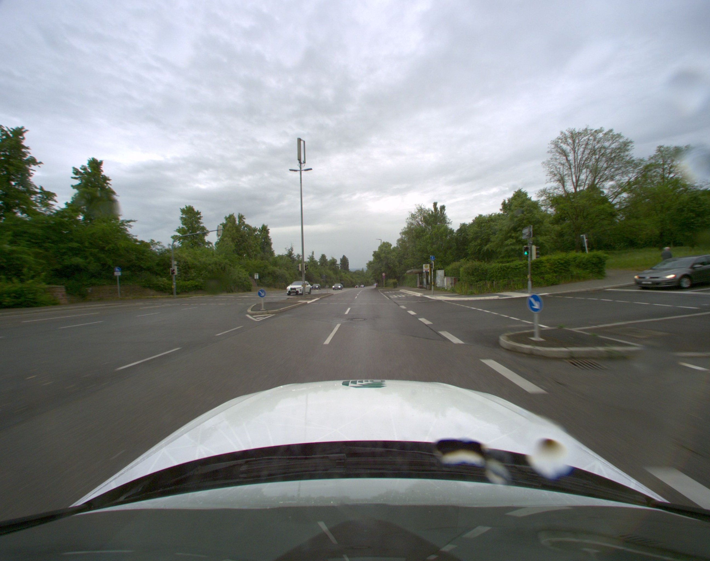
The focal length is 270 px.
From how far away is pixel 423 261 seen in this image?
34489 millimetres

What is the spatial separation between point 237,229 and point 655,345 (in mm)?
49723

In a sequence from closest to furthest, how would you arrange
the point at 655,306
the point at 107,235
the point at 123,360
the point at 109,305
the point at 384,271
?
the point at 123,360 < the point at 655,306 < the point at 109,305 < the point at 107,235 < the point at 384,271

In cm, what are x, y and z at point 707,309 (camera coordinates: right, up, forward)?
(1051, -93, 804)

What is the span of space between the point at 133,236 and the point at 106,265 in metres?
4.67

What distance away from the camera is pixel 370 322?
9.96 m

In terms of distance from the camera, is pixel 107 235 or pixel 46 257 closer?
pixel 46 257

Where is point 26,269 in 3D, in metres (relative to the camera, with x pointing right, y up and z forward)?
(-20.47, 0.54, 16.30)

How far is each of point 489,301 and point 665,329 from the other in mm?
8851

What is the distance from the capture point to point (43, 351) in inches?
243

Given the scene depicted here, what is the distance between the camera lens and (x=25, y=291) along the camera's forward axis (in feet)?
52.9

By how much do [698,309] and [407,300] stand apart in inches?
559

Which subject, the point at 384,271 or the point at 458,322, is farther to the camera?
the point at 384,271

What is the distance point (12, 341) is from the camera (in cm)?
752

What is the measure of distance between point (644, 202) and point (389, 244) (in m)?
39.3

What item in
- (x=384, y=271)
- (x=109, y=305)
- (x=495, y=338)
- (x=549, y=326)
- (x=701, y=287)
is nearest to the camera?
(x=495, y=338)

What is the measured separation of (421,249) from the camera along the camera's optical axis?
33180 mm

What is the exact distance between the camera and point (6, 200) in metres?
26.2

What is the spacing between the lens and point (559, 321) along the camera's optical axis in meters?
8.25

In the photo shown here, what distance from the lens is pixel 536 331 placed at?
6.68 metres

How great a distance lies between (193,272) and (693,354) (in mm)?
37084

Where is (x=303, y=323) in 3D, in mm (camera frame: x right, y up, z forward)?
(-2064, -1614, 9709)
